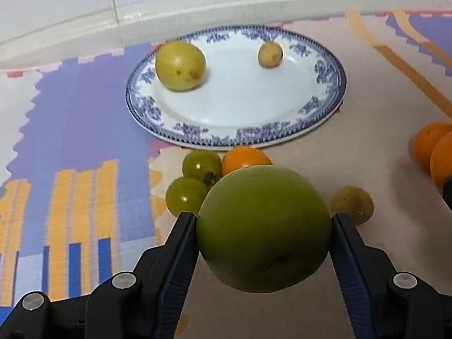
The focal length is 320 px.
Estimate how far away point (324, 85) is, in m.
0.304
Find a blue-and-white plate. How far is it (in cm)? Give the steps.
Position in the image: (245, 104)
Opposite edges: (126, 95), (345, 78)
Apparent size = √((345 − 126)² + (95 − 78)²) = 220 px
Actual size ≈ 21.4 cm
Depth = focal length × actual size / apparent size = 320 × 21.4 / 220 = 31.1 cm
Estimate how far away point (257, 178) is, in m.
0.111
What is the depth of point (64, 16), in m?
0.332
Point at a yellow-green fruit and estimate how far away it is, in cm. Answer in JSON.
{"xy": [181, 63], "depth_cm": 28.4}
